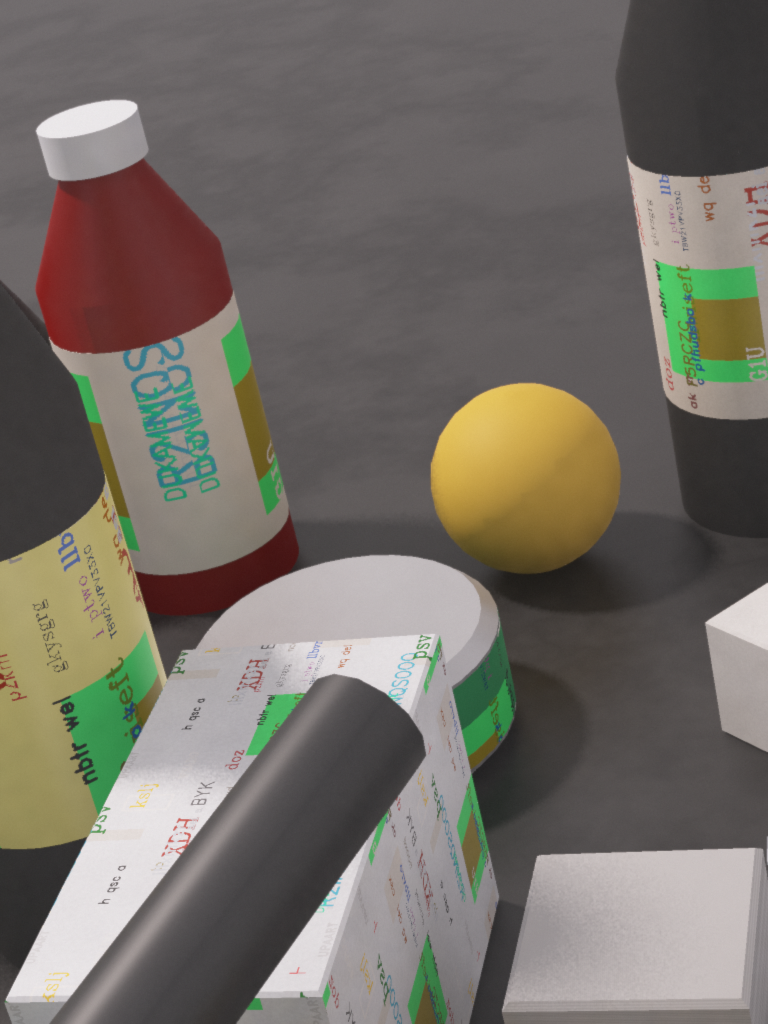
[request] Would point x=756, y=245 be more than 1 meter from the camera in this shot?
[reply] nope
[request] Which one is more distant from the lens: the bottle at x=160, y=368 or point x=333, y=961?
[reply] The bottle at x=160, y=368 is further.
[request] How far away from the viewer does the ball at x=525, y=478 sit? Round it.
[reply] 0.61 meters.
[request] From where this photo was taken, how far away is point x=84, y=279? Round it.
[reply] I'd estimate 0.62 meters.
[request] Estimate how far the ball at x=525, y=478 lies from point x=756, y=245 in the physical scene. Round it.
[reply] ~0.09 meters
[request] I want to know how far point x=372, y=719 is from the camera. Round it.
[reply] Close to 0.33 meters.
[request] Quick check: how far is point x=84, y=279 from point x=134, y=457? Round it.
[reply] About 0.06 meters.
